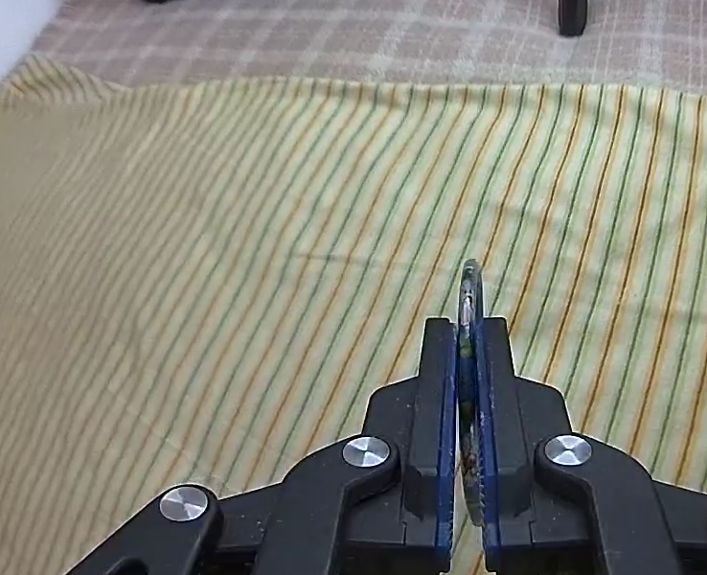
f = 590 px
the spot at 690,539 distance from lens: 6.5 cm
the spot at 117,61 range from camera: 39.7 cm
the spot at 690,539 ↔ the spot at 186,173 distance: 29.6 cm
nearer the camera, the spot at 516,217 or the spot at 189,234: The spot at 516,217
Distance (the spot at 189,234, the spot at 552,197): 17.6 cm
